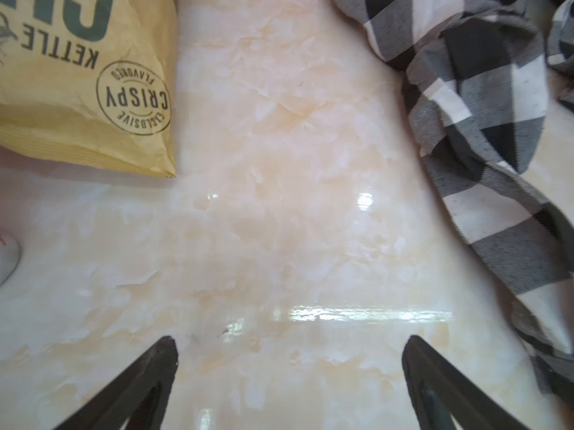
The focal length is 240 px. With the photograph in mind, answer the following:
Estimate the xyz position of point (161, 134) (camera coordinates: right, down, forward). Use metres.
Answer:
(-0.088, -0.053, 0.172)

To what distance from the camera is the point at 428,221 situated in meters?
0.198

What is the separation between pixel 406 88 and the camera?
21.0 centimetres

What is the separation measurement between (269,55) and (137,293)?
0.226 meters

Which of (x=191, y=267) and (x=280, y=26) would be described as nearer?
(x=191, y=267)

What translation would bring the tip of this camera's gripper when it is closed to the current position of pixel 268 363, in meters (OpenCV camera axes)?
(-0.015, 0.041, 0.061)

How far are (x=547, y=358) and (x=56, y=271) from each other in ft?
1.077

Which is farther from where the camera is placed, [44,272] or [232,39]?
[232,39]

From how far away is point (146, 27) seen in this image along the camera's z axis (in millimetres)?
166

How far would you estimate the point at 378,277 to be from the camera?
0.591ft

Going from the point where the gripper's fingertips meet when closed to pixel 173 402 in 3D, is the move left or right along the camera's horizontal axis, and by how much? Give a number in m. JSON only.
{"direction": "left", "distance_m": 0.071}

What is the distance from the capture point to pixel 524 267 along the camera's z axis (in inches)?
5.93

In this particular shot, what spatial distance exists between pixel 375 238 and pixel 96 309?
0.652 ft

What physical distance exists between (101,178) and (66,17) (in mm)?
93

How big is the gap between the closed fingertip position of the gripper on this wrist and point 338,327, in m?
0.082

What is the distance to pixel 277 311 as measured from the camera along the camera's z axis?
0.548 ft

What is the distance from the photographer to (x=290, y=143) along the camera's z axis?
0.209 metres

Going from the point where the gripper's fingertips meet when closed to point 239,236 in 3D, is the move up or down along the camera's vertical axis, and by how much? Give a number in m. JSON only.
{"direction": "up", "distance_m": 0.034}

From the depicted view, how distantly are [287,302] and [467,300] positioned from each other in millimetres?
138

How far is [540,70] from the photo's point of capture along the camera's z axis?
16.0cm

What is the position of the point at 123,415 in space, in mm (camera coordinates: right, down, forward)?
(-45, 52, 68)

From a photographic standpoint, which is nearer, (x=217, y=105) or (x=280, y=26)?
(x=217, y=105)

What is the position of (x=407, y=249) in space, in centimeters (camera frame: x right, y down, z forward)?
(9.6, 2.6, 18.9)

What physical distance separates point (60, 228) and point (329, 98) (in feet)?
0.770

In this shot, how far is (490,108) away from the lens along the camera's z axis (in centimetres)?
17.8
